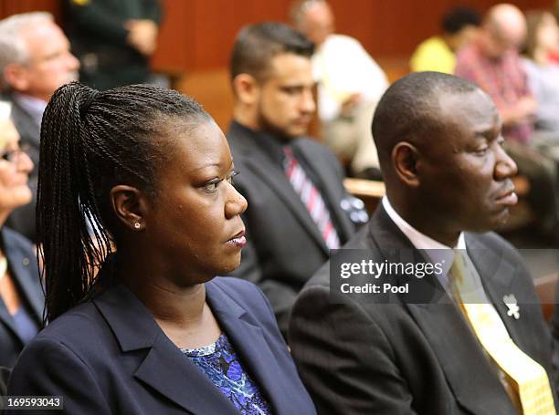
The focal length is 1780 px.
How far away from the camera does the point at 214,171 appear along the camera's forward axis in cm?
304

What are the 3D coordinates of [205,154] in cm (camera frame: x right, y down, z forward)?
(-13, -9, 304)

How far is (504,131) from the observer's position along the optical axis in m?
12.0

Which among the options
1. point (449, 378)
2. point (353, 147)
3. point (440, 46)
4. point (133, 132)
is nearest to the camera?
point (133, 132)

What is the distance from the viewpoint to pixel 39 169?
308 cm

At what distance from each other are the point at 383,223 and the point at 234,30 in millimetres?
10000

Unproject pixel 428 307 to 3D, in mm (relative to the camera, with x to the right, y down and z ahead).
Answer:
(328, 221, 3920)

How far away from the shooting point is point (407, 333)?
12.5 ft

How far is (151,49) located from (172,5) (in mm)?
2334

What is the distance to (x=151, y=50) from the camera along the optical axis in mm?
10969

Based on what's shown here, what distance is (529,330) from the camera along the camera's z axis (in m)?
4.28

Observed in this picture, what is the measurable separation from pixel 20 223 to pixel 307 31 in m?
6.28

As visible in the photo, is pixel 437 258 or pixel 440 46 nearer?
pixel 437 258

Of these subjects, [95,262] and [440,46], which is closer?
[95,262]

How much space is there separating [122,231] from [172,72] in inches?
341

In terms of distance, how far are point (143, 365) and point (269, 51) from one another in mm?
3785

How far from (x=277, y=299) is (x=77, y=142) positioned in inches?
108

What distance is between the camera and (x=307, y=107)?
21.3 feet

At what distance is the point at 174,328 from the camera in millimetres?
3137

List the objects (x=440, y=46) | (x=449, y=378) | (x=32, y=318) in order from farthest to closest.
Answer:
(x=440, y=46) > (x=32, y=318) > (x=449, y=378)

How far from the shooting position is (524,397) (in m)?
3.87

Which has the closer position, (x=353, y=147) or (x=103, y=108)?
(x=103, y=108)

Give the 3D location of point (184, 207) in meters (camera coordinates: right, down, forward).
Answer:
(-0.16, 0.00, 3.01)
